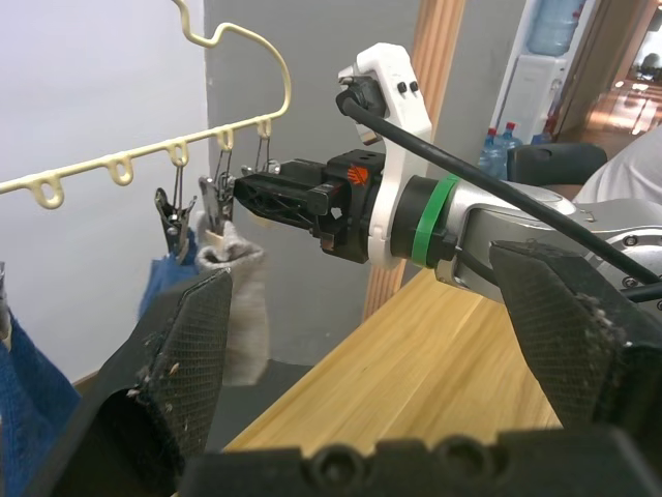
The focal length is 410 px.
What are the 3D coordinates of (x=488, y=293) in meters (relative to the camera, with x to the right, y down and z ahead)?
(0.084, 0.025, 0.217)

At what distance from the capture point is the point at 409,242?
0.223 m

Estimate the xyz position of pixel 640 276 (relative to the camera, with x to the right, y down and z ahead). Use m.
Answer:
(0.124, 0.012, 0.161)

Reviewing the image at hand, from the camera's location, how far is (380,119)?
0.177 m

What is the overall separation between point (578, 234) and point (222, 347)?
14.0cm

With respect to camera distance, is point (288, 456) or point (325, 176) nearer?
point (288, 456)

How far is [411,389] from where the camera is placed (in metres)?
0.437

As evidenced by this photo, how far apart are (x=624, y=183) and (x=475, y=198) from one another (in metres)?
0.909

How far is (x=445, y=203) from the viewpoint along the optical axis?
217 millimetres

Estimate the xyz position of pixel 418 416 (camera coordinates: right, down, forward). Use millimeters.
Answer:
(87, 170, 406)

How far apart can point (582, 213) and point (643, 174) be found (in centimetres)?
90.2

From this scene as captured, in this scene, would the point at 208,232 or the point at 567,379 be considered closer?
the point at 567,379

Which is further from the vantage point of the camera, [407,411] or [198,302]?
[407,411]

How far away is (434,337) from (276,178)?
0.355 m

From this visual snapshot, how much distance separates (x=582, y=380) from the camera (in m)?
0.070

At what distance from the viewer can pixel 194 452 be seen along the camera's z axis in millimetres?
74

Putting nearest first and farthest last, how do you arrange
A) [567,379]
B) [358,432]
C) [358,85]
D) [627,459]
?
[627,459]
[567,379]
[358,85]
[358,432]

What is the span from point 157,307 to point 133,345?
0.035 feet

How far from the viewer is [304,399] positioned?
0.401 meters

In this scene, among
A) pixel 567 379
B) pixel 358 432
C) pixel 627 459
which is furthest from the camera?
pixel 358 432

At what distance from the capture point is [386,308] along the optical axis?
1.808 feet

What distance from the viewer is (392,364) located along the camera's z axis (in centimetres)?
46.5
